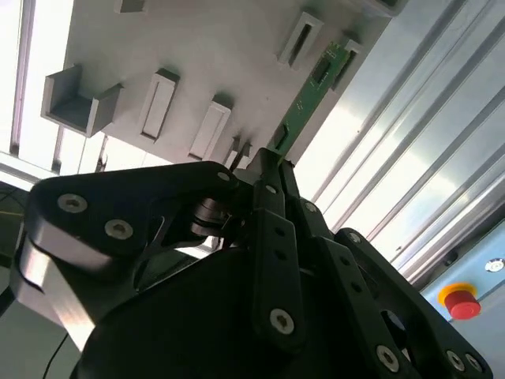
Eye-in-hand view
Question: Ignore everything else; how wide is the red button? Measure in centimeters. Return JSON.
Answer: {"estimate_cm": 2.8}

